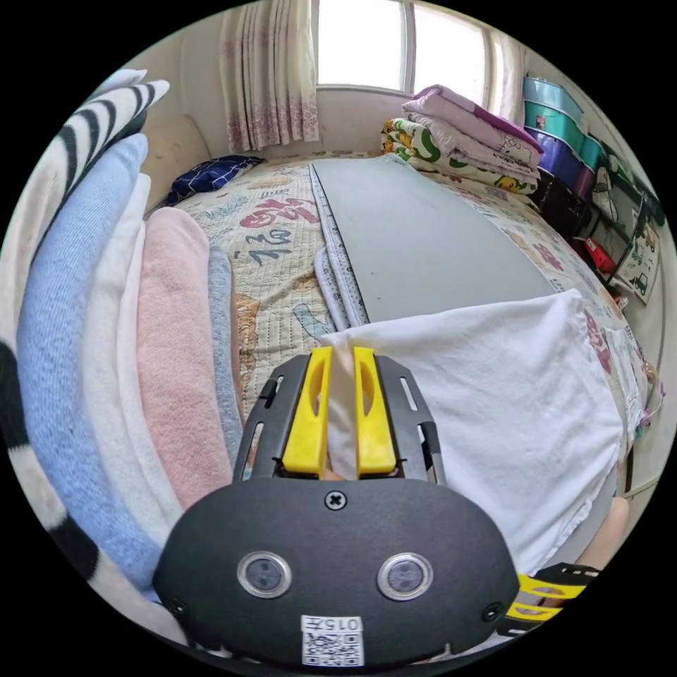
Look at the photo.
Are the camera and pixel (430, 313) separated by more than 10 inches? Nope.
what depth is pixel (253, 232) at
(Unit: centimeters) About 30.2 centimeters.
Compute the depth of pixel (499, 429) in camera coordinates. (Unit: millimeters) About 125 millimeters.
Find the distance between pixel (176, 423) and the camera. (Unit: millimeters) About 68 millimeters.
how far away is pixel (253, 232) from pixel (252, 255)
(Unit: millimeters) About 71 millimeters.
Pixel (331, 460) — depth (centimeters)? About 13.8 centimeters.
